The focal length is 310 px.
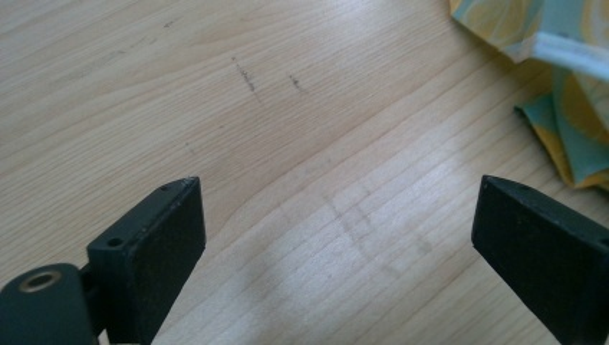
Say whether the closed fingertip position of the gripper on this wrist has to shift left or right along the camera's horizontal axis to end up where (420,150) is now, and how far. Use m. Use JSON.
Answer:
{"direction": "right", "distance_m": 0.044}

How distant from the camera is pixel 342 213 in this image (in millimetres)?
136

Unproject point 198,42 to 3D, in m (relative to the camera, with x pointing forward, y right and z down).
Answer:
(0.195, -0.066, -0.082)

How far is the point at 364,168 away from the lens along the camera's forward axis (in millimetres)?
144

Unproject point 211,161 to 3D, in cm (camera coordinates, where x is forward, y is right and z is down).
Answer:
(15.6, -4.7, -0.6)

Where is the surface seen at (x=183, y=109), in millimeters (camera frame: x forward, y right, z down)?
(173, -68, -35)

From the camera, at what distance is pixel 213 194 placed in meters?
0.148

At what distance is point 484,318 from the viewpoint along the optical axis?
0.113m

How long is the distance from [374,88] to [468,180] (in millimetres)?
65

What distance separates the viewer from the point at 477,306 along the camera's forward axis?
115 millimetres

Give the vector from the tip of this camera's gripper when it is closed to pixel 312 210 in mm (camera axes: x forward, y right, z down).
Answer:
(25, -6, 9)

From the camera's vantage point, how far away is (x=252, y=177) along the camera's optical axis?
150 millimetres

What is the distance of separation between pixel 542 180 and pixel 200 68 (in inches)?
7.22

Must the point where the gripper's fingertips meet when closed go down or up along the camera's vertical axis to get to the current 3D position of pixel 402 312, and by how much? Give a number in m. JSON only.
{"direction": "down", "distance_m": 0.045}

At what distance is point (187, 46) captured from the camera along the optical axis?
19.4 centimetres

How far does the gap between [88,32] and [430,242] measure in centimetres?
25.4

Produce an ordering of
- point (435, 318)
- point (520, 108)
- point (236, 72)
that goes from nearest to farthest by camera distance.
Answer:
point (435, 318) < point (520, 108) < point (236, 72)

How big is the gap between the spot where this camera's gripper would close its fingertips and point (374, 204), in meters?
0.031

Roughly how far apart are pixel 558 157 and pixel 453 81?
0.188 ft

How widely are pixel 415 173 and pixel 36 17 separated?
28.8cm

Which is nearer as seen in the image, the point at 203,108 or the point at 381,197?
the point at 381,197

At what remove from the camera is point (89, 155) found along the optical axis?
0.555 ft

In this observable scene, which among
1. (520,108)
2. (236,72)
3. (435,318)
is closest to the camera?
(435,318)

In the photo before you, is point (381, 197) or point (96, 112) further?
point (96, 112)

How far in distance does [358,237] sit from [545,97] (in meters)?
0.109

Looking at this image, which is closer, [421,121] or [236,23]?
[421,121]

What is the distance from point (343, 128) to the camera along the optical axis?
15.4 cm
